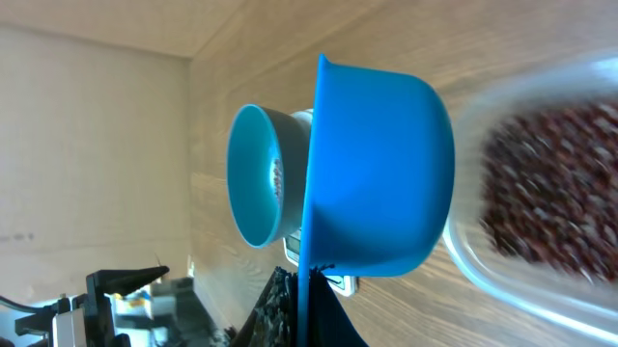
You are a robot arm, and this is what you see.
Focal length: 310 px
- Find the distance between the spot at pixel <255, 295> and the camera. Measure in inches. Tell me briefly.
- I'd estimate 25.0 inches.
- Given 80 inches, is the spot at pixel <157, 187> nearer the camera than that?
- Yep.
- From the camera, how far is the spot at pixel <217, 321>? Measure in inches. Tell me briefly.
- I'd estimate 34.4 inches.
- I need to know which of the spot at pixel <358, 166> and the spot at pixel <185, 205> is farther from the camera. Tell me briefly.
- Looks like the spot at pixel <185, 205>.
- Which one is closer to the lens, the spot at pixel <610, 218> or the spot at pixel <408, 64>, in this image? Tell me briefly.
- Looks like the spot at pixel <610, 218>.
